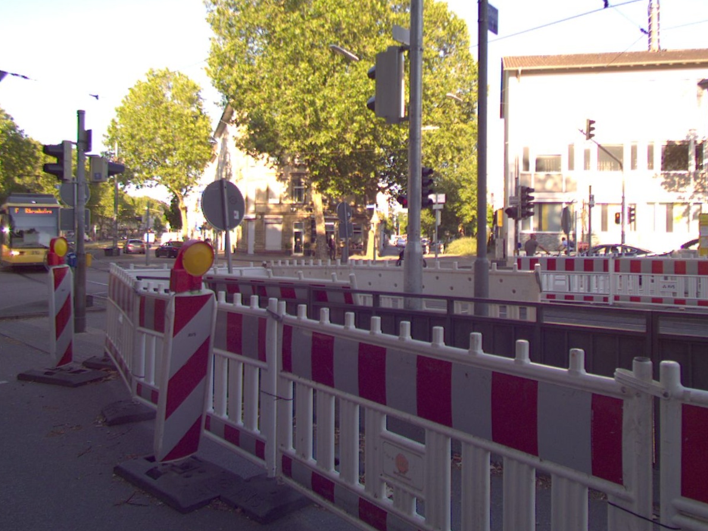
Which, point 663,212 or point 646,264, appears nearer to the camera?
point 646,264

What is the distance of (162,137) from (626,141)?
41.4 meters

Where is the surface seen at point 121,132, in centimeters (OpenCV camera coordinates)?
(-2323, -1297, 5962)

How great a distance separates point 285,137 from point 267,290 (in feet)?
99.7

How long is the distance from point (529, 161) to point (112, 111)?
44.6 meters

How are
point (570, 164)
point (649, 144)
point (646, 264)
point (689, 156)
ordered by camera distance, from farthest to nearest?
point (570, 164), point (649, 144), point (689, 156), point (646, 264)

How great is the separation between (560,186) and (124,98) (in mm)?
50063

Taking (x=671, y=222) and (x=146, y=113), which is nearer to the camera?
(x=671, y=222)

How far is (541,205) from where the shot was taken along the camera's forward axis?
3767cm

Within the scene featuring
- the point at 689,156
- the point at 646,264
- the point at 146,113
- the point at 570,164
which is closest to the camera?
the point at 646,264

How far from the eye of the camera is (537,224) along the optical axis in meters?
37.8

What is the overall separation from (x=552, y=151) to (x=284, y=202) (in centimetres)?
2507

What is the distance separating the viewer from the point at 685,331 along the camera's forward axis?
931 centimetres

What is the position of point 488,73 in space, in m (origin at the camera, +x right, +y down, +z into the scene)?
(1.02, -1.41, 4.37)

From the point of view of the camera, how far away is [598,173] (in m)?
36.4

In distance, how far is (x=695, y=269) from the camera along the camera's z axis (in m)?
10.7

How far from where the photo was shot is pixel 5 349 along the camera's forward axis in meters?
7.76

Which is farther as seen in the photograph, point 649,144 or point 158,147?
point 158,147

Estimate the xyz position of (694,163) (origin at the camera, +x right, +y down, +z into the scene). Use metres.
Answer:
(20.71, -6.03, 35.07)

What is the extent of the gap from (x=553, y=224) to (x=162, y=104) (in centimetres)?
4310

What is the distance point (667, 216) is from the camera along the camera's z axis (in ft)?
118

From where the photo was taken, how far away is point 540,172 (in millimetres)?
37144

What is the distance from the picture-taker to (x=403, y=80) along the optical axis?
4910 mm
